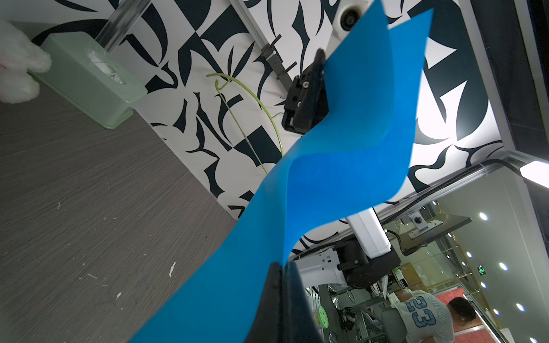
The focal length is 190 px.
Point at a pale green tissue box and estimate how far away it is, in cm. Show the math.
Location: (85, 80)
Edge pixels: (70, 102), (107, 51)
Span in pixels = √((107 − 70)² + (102 − 51)²) = 63 px
Real span ≈ 15.6 cm
Depth = focal length × real span / span in pixels = 190 × 15.6 / 63 = 47.0 cm
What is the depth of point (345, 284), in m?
0.409
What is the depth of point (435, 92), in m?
0.604
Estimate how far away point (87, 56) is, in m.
0.458
